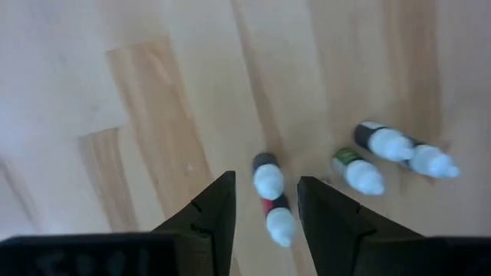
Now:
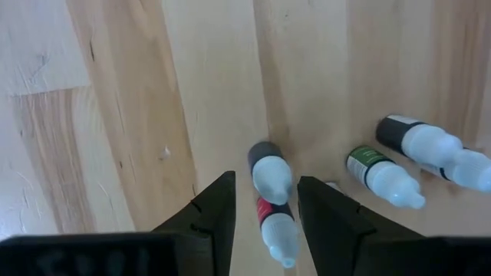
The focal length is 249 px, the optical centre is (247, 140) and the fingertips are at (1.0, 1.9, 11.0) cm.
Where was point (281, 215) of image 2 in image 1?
[280, 209]
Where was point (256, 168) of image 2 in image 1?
[256, 174]
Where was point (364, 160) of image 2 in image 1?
[343, 160]
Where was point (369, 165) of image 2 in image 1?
[346, 164]
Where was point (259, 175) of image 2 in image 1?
[259, 180]
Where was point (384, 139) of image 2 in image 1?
[359, 142]
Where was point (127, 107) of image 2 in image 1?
[157, 137]
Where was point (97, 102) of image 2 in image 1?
[135, 135]
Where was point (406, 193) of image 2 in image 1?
[370, 184]
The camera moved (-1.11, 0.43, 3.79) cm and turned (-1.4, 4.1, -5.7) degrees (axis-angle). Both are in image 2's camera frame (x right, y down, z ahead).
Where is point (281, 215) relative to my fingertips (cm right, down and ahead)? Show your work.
In image 1: (280, 209)
Lens distortion: small
Corrected for the turn = (280, 209) rotated by (1.4, -4.1, 5.7) degrees = (255, 204)
Disparity in x = 255 - 281 = -26 px
Pixels from centre = 255 - 247 = 8 px
Depth = (focal length * move right - pixels from centre * move ahead) / disparity = (249 * (-1.11) - 8 * 3.79) / (-26) = (-276.39 - 30.32) / (-26) = -306.71 / (-26) = 11.8 cm
Right of the camera = (x - centre x) * depth / focal length = (281 - 247) * 11.8 / 249 = 1.6 cm
Down from the camera = (y - centre y) * depth / focal length = (215 - 140) * 11.8 / 249 = 3.6 cm
From the fingertips = (right, down, depth) - fingertips = (1.6, 3.6, 11.8) - (1.0, 1.9, 11.0) = (0.6, 1.7, 0.8) cm
Between the fingers? no
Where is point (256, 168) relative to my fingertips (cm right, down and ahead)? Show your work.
In image 1: (256, 174)
Lens distortion: small
Corrected for the turn = (256, 174) rotated by (1.4, -4.1, 5.7) degrees = (235, 168)
Disparity in x = 235 - 256 = -21 px
Pixels from centre = 235 - 247 = -12 px
Depth = (focal length * move right - pixels from centre * move ahead) / disparity = (249 * (-1.11) - (-12) * 3.79) / (-21) = (-276.39 - (-45.48)) / (-21) = -230.91 / (-21) = 11.0 cm
Right of the camera = (x - centre x) * depth / focal length = (256 - 247) * 11.0 / 249 = 0.4 cm
Down from the camera = (y - centre y) * depth / focal length = (168 - 140) * 11.0 / 249 = 1.2 cm
From the fingertips = (right, down, depth) - fingertips = (0.4, 1.2, 11.0) - (1.0, 1.9, 11.0) = (-0.6, -0.7, 0.0) cm
Between the fingers? yes
